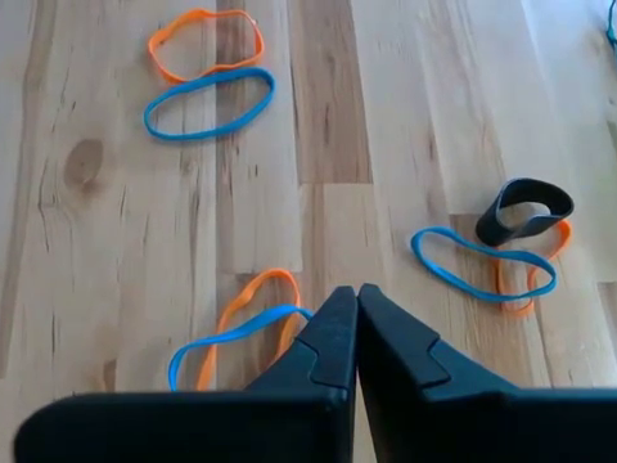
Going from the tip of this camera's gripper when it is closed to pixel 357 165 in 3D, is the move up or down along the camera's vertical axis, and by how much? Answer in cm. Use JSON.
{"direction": "up", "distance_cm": 5.6}

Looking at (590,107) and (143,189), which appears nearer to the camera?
(143,189)

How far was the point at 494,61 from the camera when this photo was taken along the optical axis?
28.2 cm

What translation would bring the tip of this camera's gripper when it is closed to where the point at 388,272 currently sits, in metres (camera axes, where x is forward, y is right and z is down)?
(0.115, 0.030, 0.003)

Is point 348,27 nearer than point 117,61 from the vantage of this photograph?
No

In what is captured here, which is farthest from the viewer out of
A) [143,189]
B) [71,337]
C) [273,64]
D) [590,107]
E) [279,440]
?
[590,107]

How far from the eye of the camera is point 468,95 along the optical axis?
0.883 feet

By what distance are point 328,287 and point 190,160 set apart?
0.099m

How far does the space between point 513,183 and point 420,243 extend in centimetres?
6.4

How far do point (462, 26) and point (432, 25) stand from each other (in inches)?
0.89

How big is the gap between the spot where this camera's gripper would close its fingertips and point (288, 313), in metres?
0.099

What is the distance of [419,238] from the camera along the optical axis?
0.754ft

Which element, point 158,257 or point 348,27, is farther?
point 348,27

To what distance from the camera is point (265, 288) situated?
209 mm

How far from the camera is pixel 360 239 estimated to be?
0.226 m

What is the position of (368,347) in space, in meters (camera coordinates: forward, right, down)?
(0.083, 0.012, 0.023)

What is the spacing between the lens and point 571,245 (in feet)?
0.816

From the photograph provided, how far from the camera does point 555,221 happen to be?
0.759 ft

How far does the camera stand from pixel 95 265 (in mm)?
199

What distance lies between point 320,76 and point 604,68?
218 mm

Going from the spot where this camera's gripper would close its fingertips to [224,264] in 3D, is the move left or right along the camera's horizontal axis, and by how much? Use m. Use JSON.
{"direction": "left", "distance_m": 0.056}

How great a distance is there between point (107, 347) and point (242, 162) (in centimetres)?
11.2

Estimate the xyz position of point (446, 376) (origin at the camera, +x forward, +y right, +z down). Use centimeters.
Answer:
(6.0, 2.0, 2.1)

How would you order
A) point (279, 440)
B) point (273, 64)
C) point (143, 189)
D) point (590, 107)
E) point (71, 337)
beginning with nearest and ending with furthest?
1. point (279, 440)
2. point (71, 337)
3. point (143, 189)
4. point (273, 64)
5. point (590, 107)

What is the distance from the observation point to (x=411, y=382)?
6.0 centimetres

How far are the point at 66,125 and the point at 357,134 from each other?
15.7cm

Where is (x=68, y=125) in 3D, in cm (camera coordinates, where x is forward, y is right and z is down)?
(21.7, -12.4, -5.5)
